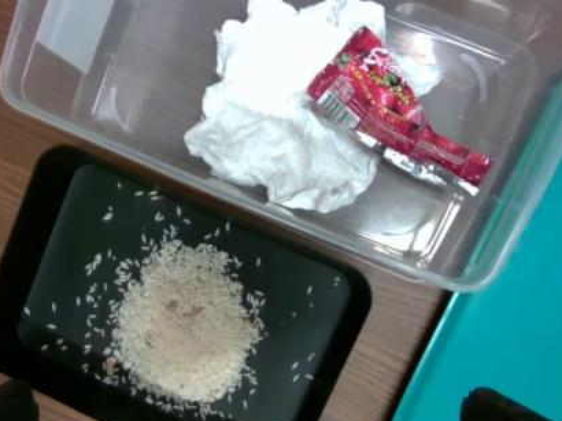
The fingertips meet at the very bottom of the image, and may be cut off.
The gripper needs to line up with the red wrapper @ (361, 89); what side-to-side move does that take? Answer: It comes to 7.7 cm to the right.
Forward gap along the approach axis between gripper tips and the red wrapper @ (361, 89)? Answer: I'd say 26.0 cm.
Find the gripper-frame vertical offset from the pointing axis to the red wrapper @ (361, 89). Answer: Shift 3.5 cm up.
